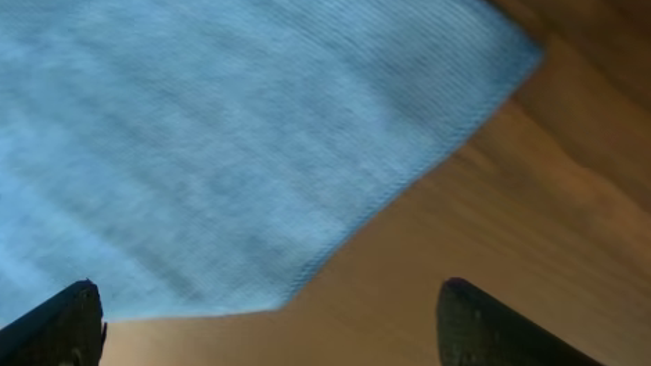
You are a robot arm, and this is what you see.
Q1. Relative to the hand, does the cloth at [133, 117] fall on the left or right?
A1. Left, judging by the image.

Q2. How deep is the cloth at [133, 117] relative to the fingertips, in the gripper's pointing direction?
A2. 11 cm from the fingertips.

